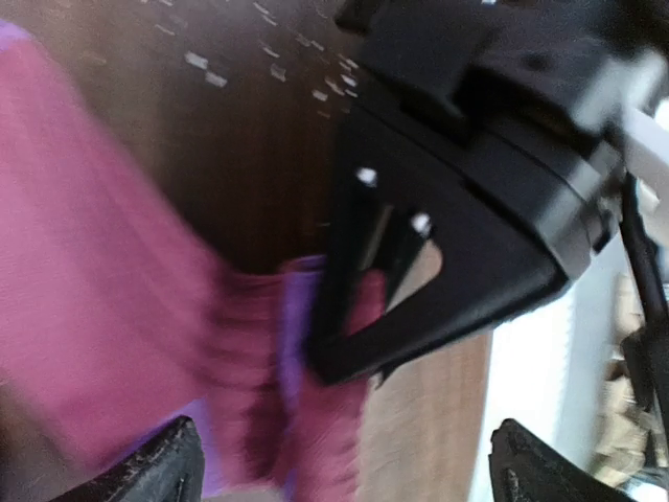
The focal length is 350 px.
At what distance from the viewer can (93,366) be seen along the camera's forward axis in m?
0.09

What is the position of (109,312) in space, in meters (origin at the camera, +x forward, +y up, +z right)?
(0.088, -0.015, -0.070)

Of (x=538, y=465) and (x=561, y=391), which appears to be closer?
(x=538, y=465)

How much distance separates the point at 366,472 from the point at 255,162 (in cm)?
14.3

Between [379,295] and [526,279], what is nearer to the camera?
[526,279]

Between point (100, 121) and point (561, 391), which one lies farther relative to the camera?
point (561, 391)

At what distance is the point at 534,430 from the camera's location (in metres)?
0.24

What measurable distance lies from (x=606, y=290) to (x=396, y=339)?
1.321 ft

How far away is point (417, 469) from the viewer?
0.17m

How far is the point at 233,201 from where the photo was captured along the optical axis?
0.11 m

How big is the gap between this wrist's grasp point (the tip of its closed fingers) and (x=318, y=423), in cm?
1.4

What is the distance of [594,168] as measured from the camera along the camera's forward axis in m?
0.05

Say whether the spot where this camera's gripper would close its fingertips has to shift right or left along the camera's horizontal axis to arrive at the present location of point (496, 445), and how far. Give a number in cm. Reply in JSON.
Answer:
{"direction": "right", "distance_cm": 4.6}

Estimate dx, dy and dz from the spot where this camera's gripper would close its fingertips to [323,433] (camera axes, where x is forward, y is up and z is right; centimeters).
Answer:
(0.9, -0.1, -0.7)

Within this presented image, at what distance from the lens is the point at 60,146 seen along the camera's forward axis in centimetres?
7.7

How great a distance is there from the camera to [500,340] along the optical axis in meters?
0.20

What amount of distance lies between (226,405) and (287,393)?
0.069ft

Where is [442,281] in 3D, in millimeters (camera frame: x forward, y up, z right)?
(67, -4, 19)

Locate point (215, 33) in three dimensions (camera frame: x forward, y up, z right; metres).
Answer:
(0.100, 0.080, -0.045)

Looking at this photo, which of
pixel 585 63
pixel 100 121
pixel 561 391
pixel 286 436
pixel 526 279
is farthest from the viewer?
pixel 561 391

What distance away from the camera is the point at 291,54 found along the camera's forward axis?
117mm

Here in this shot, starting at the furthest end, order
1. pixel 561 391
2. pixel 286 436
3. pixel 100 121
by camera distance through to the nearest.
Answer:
pixel 561 391, pixel 286 436, pixel 100 121

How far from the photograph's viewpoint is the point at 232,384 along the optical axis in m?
0.10

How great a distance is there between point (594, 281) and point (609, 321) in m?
0.12

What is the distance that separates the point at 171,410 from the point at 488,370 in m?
0.18

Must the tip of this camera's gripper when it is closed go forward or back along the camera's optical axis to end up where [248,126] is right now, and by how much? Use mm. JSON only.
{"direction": "forward", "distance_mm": 17}

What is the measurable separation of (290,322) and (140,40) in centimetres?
10.5
